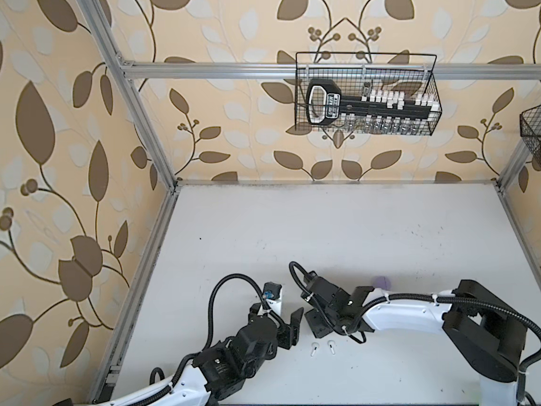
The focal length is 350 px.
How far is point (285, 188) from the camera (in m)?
1.226
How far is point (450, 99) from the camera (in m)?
1.003
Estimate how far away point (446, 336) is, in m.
0.495
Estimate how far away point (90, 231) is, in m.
0.849
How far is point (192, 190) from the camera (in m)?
1.220
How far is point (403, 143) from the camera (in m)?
1.139
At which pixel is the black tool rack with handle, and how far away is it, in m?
(325, 103), 0.847 m
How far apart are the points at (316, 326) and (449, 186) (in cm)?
72.6
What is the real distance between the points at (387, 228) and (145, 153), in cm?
81.4
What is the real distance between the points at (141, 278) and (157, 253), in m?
0.086
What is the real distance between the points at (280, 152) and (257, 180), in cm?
15.2
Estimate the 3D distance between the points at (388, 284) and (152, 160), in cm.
86.0
